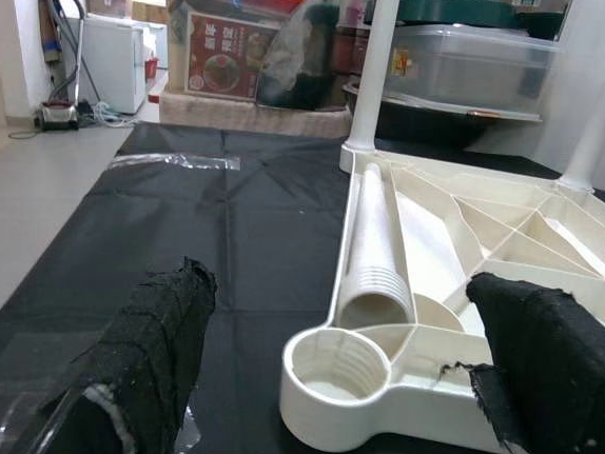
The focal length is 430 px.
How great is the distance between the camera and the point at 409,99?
867mm

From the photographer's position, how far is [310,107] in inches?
46.50

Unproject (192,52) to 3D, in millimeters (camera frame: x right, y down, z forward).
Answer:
(-278, -442, 1084)

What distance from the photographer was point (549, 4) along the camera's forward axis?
0.858 m

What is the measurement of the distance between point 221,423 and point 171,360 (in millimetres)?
173

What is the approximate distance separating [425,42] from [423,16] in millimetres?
56

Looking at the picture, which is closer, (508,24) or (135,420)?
(135,420)

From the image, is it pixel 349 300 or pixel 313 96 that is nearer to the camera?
pixel 349 300

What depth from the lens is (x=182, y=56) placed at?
1090 millimetres

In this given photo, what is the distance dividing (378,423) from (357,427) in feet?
0.064

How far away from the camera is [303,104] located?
1166mm

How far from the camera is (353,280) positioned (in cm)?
29.1

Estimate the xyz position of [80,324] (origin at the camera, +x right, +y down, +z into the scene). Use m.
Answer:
(-0.145, 0.064, 0.286)

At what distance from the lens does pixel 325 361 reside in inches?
9.78

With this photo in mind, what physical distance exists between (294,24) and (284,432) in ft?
3.553

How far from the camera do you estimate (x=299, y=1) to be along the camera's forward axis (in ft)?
3.532

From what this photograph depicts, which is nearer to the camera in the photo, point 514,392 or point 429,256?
point 514,392
